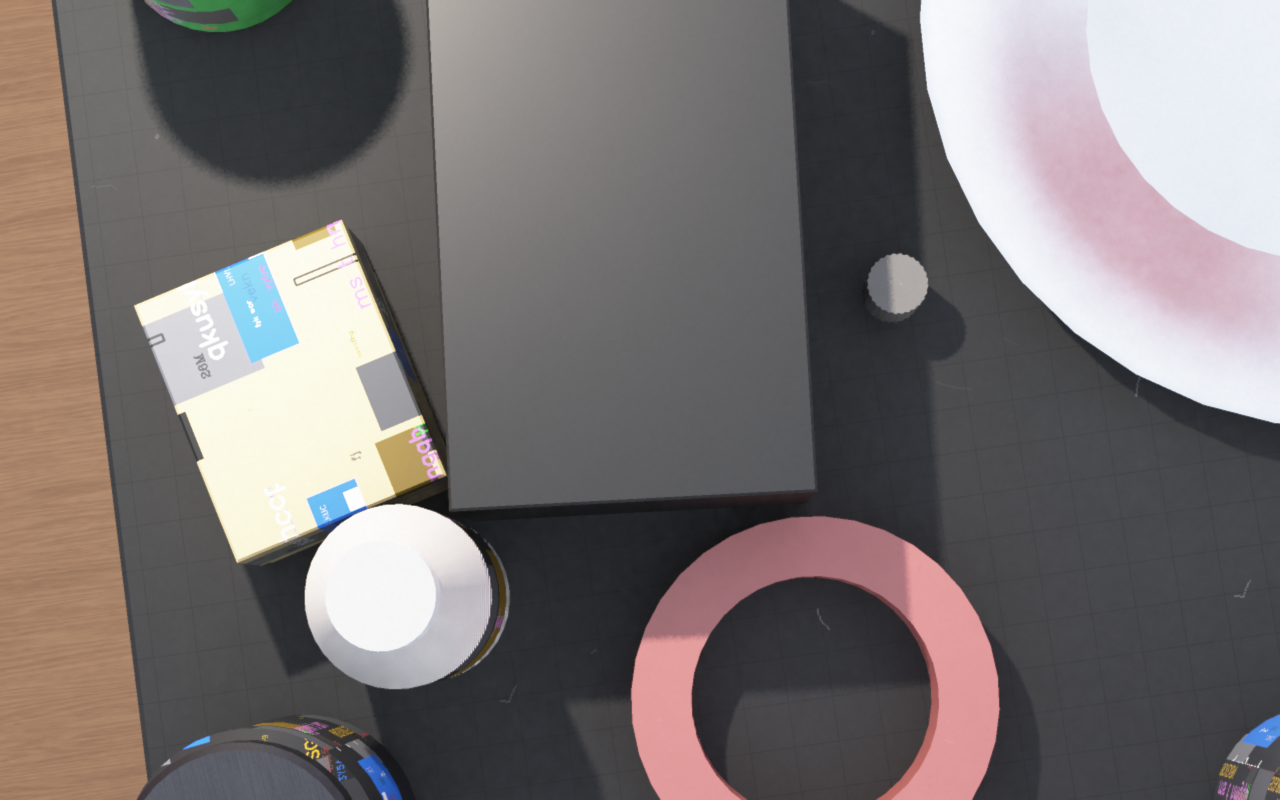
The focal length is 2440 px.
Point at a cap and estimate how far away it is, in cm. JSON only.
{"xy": [895, 288], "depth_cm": 75.9}
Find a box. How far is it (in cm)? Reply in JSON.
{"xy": [295, 393], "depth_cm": 73.5}
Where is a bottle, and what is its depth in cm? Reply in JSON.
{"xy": [405, 597], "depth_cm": 66.0}
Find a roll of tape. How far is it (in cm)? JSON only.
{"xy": [848, 561], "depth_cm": 75.1}
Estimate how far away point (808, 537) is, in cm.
75.2
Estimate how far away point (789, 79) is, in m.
0.712
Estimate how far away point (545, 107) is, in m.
0.713
